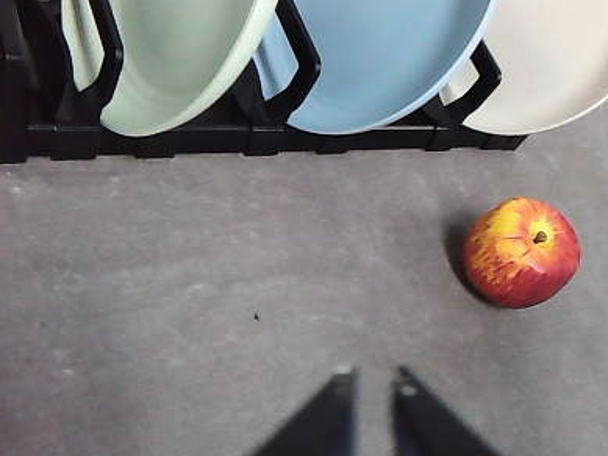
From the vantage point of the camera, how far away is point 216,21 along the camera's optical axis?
373 mm

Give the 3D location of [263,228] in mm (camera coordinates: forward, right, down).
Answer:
(445, -25, 1)

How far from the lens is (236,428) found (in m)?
0.365

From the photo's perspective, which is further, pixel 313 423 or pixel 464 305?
pixel 464 305

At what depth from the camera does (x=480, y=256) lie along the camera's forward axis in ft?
1.499

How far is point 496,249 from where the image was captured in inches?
17.63

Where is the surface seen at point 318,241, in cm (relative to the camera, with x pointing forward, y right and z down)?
(45.6, 0.9, 0.9)

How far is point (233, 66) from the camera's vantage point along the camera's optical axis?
33.7 centimetres

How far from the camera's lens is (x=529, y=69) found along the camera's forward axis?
1.790 feet

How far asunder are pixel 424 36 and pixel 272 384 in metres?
0.232

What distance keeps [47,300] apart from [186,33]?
0.158 meters

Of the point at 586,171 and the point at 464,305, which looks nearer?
the point at 464,305

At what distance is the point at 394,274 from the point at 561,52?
22.8 cm

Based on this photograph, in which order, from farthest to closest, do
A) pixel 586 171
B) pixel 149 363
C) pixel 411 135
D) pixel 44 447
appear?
pixel 586 171
pixel 411 135
pixel 149 363
pixel 44 447

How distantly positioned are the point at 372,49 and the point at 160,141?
14.9 cm

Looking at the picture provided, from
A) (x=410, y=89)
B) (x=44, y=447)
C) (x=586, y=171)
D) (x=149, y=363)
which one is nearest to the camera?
(x=44, y=447)

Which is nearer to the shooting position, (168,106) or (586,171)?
(168,106)

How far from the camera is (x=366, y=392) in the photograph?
0.406 metres

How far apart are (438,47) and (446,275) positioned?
153 millimetres

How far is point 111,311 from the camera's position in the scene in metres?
0.377

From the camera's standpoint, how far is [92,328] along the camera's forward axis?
0.368m

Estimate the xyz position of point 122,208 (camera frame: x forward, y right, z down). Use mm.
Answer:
(415, -102, -11)
